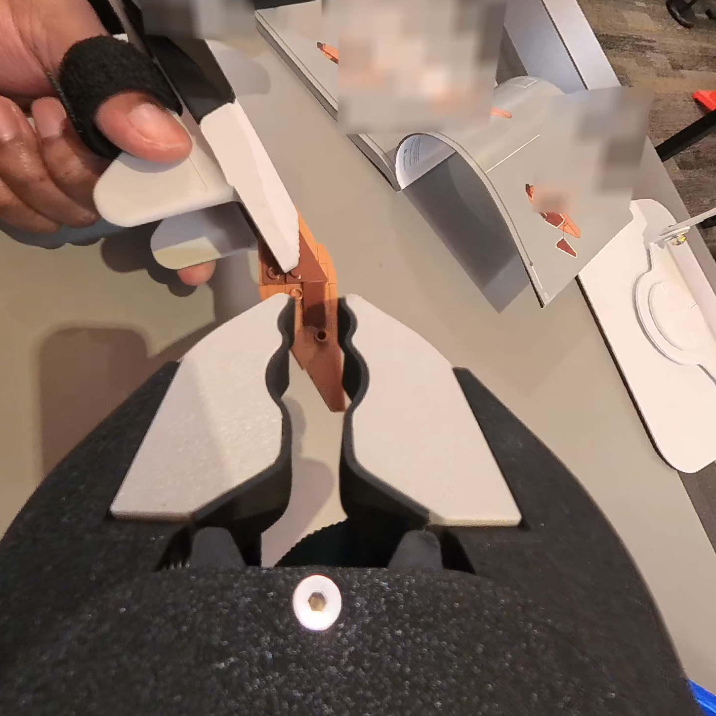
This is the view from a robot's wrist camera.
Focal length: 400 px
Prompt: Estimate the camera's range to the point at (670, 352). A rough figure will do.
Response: 36 centimetres

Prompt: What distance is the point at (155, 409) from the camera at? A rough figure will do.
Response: 8 centimetres

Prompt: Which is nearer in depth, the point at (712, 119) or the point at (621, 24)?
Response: the point at (712, 119)

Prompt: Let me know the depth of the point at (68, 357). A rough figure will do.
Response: 18 centimetres

